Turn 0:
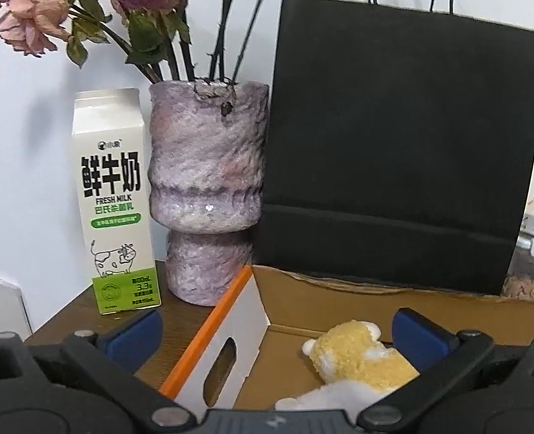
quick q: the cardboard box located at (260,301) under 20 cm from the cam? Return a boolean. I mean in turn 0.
false
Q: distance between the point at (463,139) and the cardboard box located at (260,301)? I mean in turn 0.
24.2 cm
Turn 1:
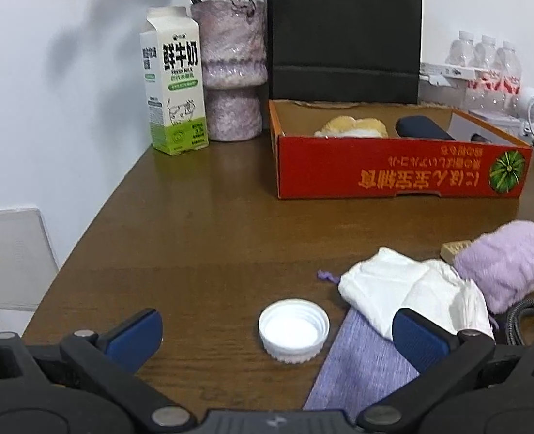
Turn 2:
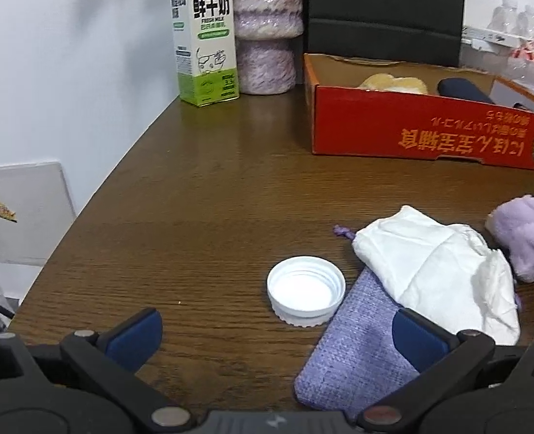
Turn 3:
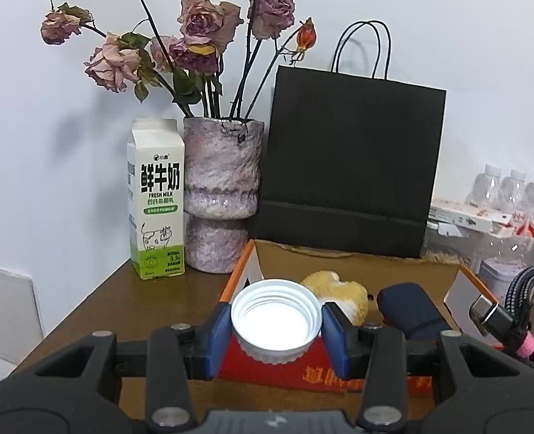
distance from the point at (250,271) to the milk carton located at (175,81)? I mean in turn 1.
35.6 cm
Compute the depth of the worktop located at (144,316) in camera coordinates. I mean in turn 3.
42.6 cm
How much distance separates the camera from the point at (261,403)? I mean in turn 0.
26.0 cm
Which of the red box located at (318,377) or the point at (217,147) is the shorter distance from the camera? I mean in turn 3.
the red box located at (318,377)
